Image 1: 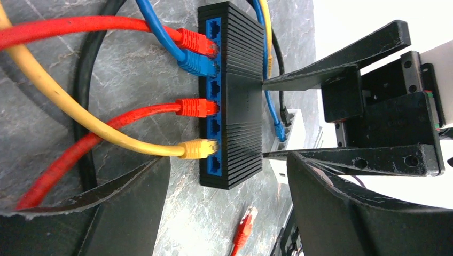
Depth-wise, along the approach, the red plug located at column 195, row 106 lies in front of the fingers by 0.030 metres.
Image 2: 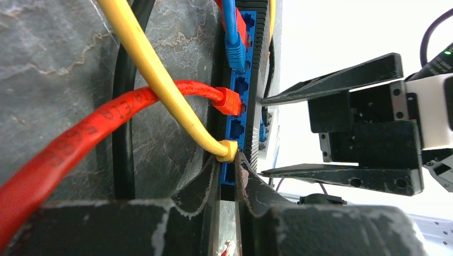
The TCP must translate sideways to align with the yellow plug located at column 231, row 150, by 0.003 metres to the right.
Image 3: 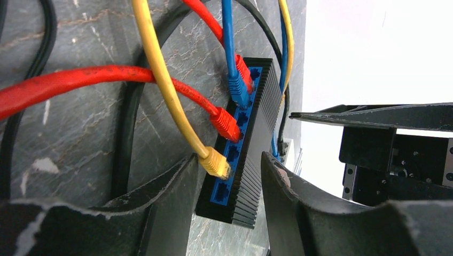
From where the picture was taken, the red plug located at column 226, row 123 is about 0.156 metres away.
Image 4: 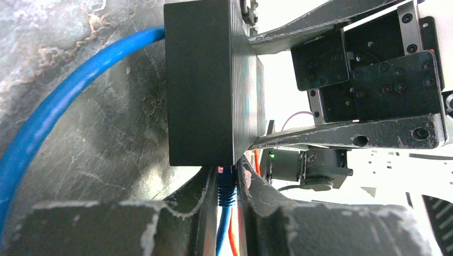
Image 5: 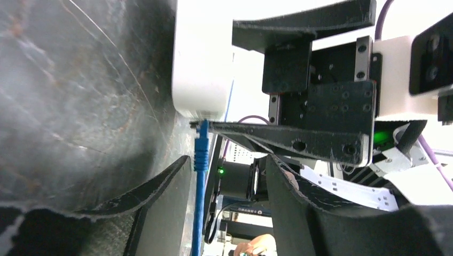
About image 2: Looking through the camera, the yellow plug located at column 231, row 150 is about 0.130 metres away.
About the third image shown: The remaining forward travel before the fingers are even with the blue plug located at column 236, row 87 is 0.047 metres.
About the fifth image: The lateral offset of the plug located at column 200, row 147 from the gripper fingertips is 0.016 metres to the left.
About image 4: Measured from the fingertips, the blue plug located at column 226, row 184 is 0.023 metres away.
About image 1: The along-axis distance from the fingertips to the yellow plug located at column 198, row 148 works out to 0.008 metres.
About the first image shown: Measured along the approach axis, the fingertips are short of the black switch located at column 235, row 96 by 0.055 metres.
